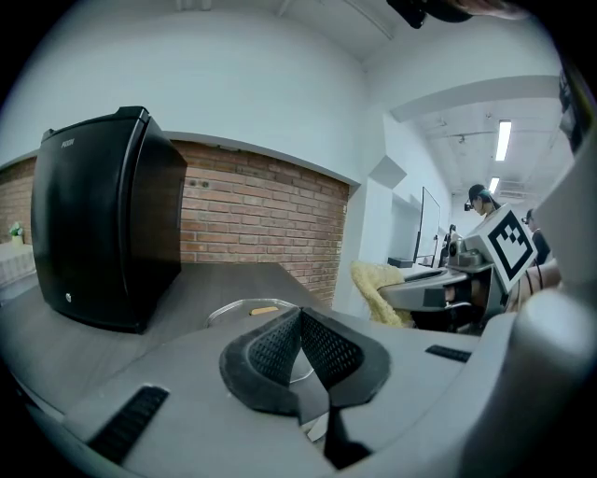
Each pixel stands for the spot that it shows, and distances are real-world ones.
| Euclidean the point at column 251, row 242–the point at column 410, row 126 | 2.781 metres |
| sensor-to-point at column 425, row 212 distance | 1.465 metres |
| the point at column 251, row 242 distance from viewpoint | 0.841 metres |
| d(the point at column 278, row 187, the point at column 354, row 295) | 1.048 metres |
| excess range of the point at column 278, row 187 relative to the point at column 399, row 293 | 0.746 metres |
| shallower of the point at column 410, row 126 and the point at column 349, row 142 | the point at column 349, row 142 |
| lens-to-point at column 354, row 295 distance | 1.106 metres |
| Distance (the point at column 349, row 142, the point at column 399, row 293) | 1.185 metres |
